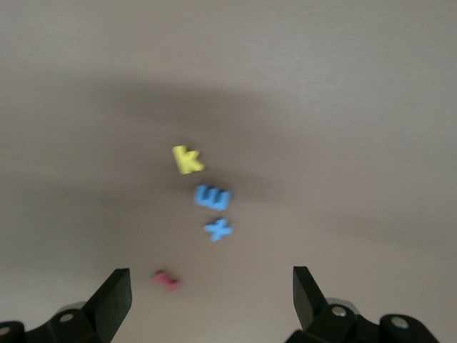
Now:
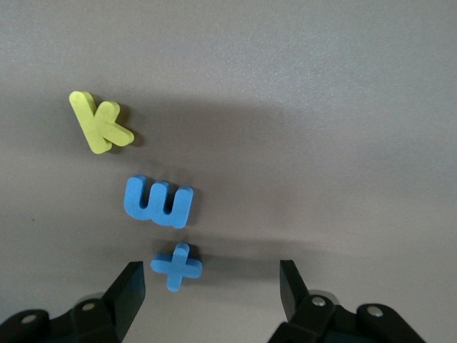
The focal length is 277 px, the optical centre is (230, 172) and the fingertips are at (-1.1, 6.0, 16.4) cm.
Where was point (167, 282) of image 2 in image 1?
[210, 237]
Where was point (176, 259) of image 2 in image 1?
[217, 225]
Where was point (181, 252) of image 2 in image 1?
[221, 222]
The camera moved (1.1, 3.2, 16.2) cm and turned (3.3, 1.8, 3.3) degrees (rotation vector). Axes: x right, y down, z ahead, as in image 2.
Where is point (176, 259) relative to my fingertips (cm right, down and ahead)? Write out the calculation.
In image 1: (217, 225)
Lens distortion: small
Without the rotation = (217, 225) rotated by (-3.3, -1.8, -3.3) degrees = (212, 243)
Parallax in x = 212 - 176 = 36 px
Pixels from centre = 212 - 230 = -18 px
Depth = (focal length * move right - pixels from centre * move ahead) / parallax = (277 * 1.1 - (-18) * 16.2) / 36 = (304.7 - (-291.6)) / 36 = 596.3 / 36 = 16.6 cm
Right of the camera = (x - centre x) * depth / focal length = (176 - 230) * 16.6 / 277 = -3.2 cm
Down from the camera = (y - centre y) * depth / focal length = (259 - 172) * 16.6 / 277 = 5.2 cm
From the fingertips = (right, down, depth) - fingertips = (-3.2, 5.2, 16.6) - (-1.1, 6.0, 16.4) = (-2.1, -0.8, 0.2) cm
Between the fingers? maybe
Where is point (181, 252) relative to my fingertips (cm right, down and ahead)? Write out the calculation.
In image 1: (221, 222)
Lens distortion: small
Without the rotation = (221, 222) rotated by (-3.3, -1.8, -3.3) degrees = (216, 239)
Parallax in x = 216 - 181 = 35 px
Pixels from centre = 216 - 230 = -14 px
Depth = (focal length * move right - pixels from centre * move ahead) / parallax = (277 * 1.1 - (-14) * 16.2) / 35 = (304.7 - (-226.8)) / 35 = 531.5 / 35 = 15.2 cm
Right of the camera = (x - centre x) * depth / focal length = (181 - 230) * 15.2 / 277 = -2.7 cm
Down from the camera = (y - centre y) * depth / focal length = (252 - 172) * 15.2 / 277 = 4.4 cm
From the fingertips = (right, down, depth) - fingertips = (-2.7, 4.4, 15.2) - (-1.1, 6.0, 16.4) = (-1.6, -1.6, -1.2) cm
Between the fingers? maybe
